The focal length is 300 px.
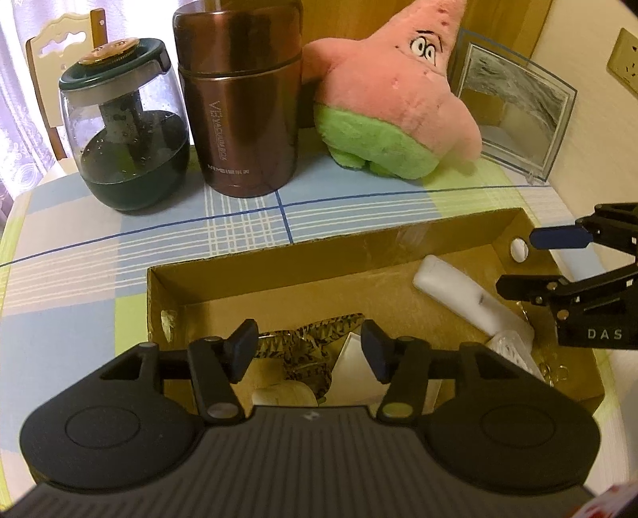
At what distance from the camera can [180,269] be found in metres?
0.19

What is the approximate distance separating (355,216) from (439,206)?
10.7cm

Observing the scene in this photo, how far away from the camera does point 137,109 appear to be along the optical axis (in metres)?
0.20

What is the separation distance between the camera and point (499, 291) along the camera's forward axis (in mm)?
183

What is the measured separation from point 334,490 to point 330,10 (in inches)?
14.39

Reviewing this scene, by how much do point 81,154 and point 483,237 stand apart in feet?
1.32

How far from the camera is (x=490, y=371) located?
0.08 metres

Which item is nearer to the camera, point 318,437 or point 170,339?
point 318,437

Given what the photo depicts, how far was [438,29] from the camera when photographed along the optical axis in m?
0.23

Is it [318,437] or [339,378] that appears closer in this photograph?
[318,437]

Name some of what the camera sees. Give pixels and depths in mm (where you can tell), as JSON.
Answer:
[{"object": "white remote-shaped bar", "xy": [459, 295], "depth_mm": 240}, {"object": "pink-and-green plush star", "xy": [391, 100], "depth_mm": 243}, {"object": "brown vacuum flask", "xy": [239, 112], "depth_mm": 225}, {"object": "open cardboard box", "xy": [319, 243], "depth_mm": 206}, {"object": "striped brown patterned toy", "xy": [315, 335], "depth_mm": 224}, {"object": "dark glass jar", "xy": [124, 132]}]

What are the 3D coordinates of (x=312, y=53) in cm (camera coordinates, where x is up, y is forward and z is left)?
(20.4, 25.5, -0.2)

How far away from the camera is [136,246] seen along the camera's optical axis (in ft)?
0.84

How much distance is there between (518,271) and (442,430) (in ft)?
0.93

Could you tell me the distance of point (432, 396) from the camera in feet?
0.63

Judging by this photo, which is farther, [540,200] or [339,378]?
[540,200]

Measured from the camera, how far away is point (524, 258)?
0.817 ft

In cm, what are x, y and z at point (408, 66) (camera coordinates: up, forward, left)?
(17.9, 23.4, -9.3)
